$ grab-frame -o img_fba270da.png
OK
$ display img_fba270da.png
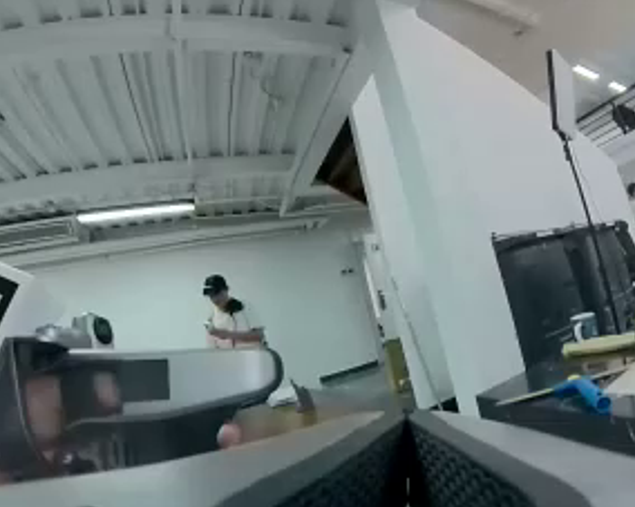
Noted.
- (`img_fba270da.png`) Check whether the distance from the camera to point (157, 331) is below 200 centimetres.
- Nope.
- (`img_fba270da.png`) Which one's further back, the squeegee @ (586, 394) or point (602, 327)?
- That's point (602, 327).
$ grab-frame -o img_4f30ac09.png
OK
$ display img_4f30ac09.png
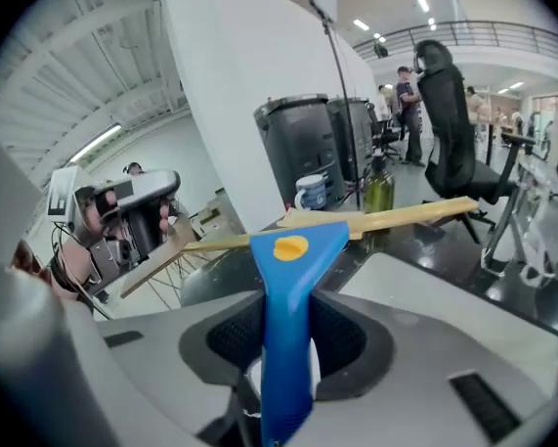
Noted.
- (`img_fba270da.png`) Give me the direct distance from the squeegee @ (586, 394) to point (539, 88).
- ~754 centimetres
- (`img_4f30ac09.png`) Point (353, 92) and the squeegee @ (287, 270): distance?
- 331 centimetres
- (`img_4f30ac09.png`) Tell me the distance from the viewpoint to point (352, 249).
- 27 centimetres, roughly.
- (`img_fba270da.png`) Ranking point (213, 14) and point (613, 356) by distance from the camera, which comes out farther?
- Point (213, 14) is the farther one.
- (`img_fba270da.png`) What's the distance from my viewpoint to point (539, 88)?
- Point (539, 88) sits about 560 centimetres away.
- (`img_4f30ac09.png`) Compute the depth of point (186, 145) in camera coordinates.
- It's 319 centimetres away.
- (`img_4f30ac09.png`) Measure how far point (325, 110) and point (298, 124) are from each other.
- Somewhere around 31 centimetres.
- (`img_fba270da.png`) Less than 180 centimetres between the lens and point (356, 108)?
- Nope.
